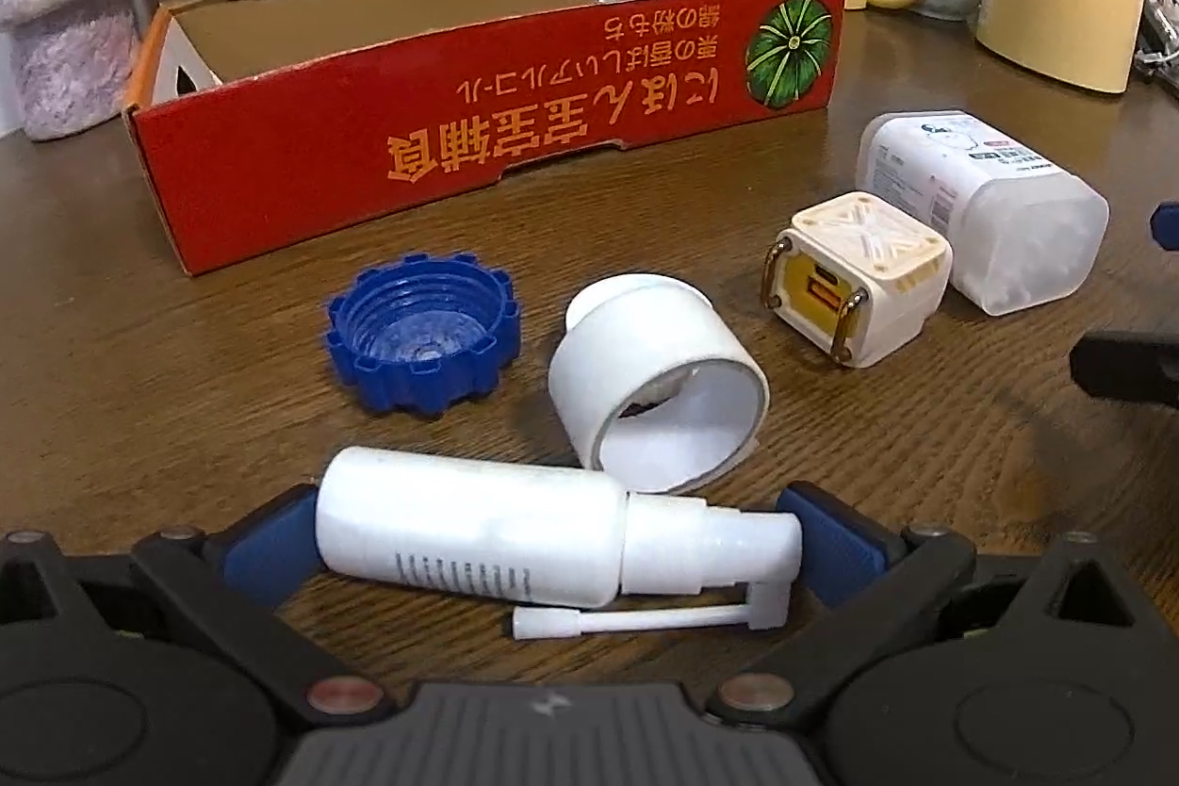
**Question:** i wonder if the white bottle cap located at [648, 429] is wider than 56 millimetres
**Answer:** no

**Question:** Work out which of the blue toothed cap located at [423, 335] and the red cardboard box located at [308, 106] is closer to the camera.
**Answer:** the blue toothed cap

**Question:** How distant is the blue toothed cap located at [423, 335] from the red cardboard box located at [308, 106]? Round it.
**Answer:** about 0.10 metres

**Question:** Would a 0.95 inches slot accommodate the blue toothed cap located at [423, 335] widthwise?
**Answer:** no

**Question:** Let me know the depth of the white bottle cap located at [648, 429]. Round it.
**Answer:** about 0.17 metres

